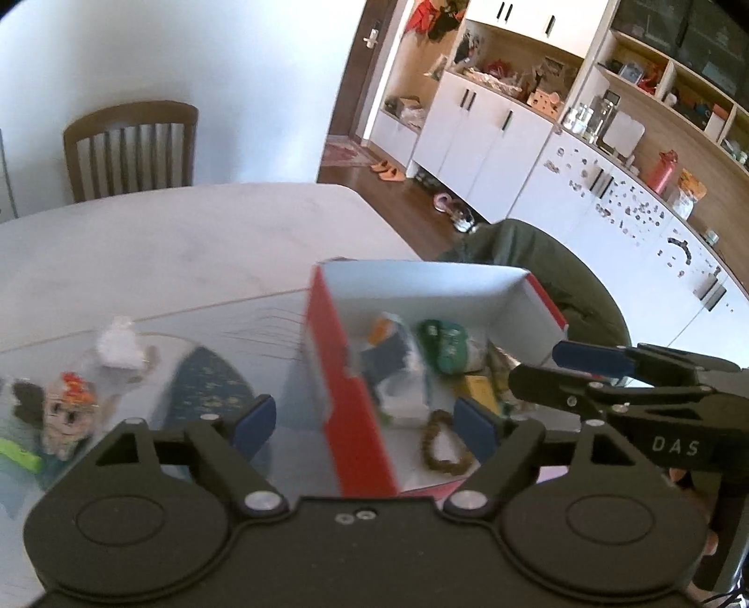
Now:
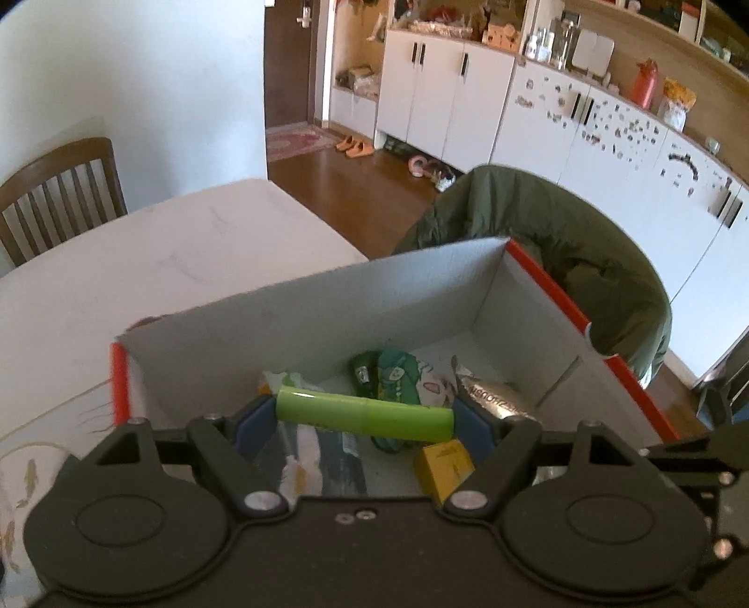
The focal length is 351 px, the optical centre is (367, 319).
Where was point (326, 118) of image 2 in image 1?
[366, 137]
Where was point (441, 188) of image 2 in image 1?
[460, 228]
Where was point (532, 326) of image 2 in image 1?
[533, 325]
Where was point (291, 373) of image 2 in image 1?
[391, 320]
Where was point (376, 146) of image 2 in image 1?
[407, 175]
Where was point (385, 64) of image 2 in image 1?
[435, 102]
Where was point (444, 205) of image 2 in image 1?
[473, 243]
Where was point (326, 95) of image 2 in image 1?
[372, 116]
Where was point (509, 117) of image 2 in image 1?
[535, 177]
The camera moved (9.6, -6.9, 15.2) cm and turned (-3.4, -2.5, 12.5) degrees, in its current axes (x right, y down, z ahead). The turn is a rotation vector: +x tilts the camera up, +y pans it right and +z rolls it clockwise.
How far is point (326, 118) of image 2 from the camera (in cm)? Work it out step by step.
Match in image 1: (366, 137)
Lens distortion: too large to triangulate
Estimated depth: about 263.5 cm
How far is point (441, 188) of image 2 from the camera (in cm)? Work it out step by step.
Match in image 1: (460, 228)
Lens distortion: too large to triangulate
Estimated depth: about 204.3 cm
